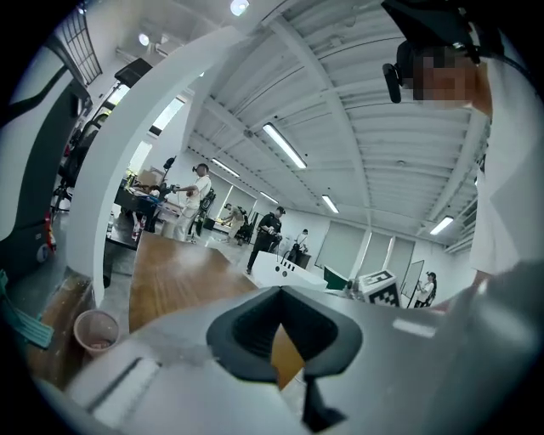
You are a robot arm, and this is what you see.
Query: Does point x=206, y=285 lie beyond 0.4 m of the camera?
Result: Yes
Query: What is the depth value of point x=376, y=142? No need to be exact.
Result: Around 1.5 m
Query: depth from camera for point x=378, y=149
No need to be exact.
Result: Around 1.6 m
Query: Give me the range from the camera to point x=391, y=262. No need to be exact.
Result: Around 3.2 m
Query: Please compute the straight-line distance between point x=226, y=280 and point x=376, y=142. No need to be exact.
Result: Around 2.5 m
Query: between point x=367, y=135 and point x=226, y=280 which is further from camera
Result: Point x=367, y=135
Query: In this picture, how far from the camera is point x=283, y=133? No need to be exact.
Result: Around 2.2 m
